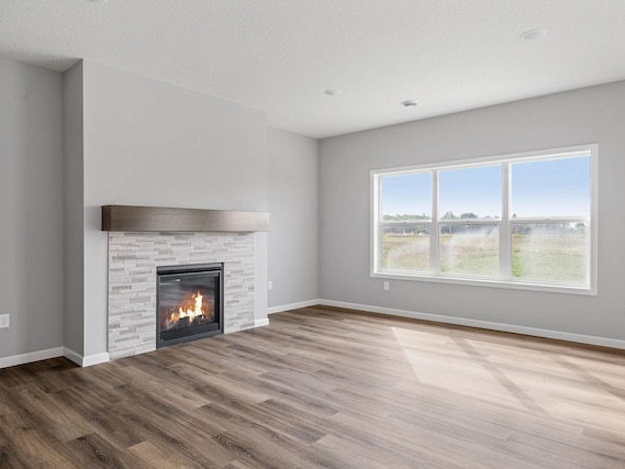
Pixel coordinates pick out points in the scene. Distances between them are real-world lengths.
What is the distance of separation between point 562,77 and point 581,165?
3.27 feet

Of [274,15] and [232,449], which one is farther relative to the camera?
[274,15]

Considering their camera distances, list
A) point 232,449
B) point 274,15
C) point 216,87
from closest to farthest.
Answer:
1. point 232,449
2. point 274,15
3. point 216,87

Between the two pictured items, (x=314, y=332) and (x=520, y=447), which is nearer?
(x=520, y=447)

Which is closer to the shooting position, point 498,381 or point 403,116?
point 498,381

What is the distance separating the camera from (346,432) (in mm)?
2427

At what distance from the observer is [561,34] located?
10.5ft

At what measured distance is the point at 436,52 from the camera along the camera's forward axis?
3.51m

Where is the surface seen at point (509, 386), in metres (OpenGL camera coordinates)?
(1.46, -1.13, -3.17)

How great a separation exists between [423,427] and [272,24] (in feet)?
9.39

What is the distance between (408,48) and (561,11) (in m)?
1.07

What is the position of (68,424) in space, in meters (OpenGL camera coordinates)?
(-1.46, -1.14, -2.50)

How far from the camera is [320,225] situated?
22.2 ft

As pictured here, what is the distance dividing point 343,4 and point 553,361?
340 centimetres

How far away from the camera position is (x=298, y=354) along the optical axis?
3.96 m

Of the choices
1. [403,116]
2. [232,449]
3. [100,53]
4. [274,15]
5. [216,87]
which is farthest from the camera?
[403,116]

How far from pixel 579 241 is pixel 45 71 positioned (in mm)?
5578

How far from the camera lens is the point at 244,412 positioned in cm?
268

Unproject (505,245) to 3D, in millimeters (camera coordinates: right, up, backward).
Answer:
(2288, -130, -5036)

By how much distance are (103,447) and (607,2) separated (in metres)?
4.08

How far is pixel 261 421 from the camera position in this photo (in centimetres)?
256

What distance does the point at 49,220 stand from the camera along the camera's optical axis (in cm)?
385

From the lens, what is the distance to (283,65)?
3787 mm
